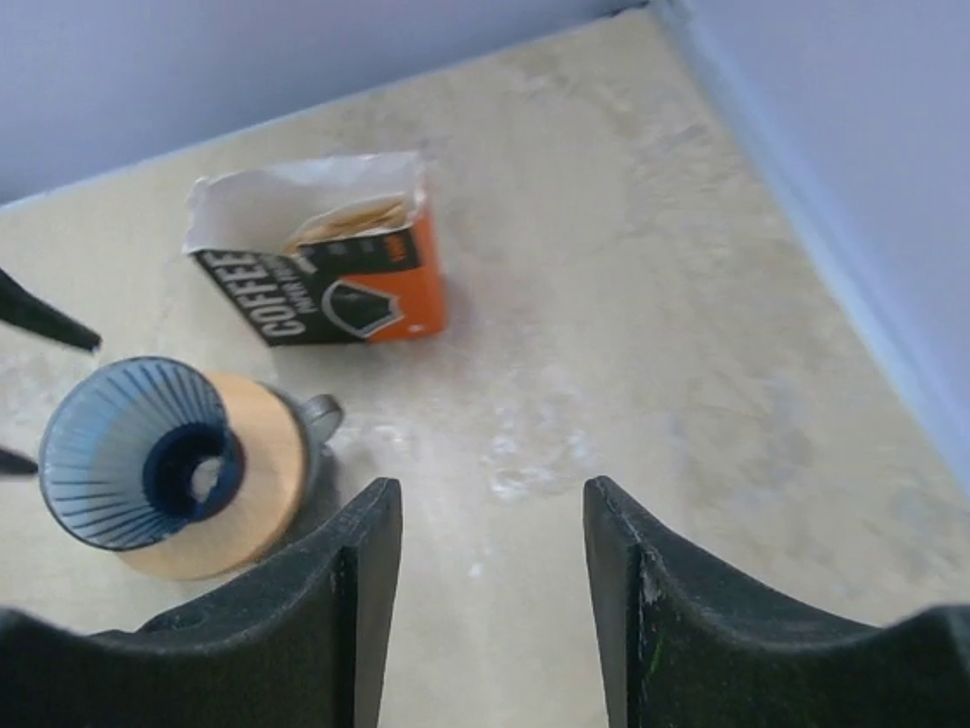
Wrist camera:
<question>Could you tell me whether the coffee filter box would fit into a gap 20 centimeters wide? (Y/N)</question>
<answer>Y</answer>
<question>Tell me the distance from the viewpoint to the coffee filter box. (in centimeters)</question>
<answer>39.2</answer>
